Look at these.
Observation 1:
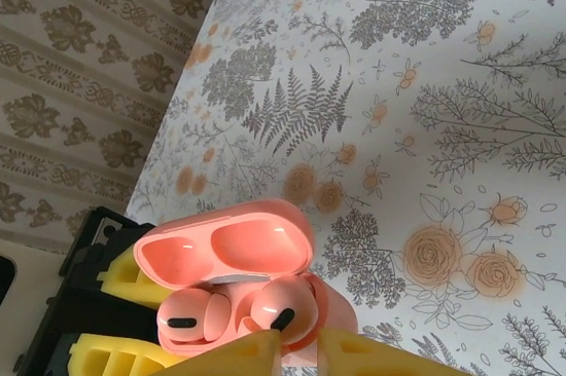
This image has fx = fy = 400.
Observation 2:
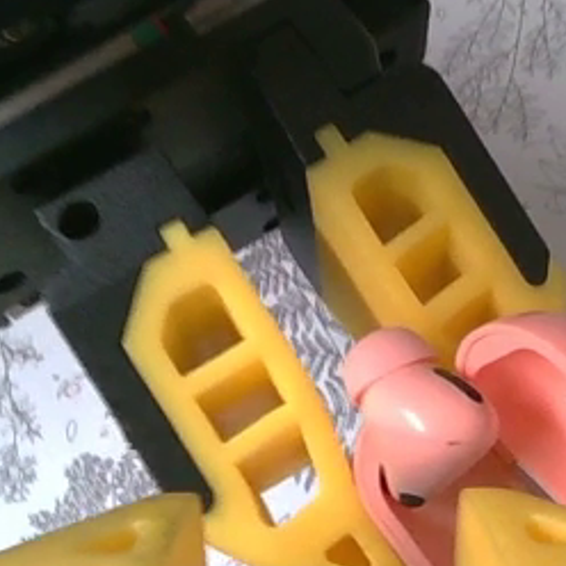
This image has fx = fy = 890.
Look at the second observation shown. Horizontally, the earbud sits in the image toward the right.
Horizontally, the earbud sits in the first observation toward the left.
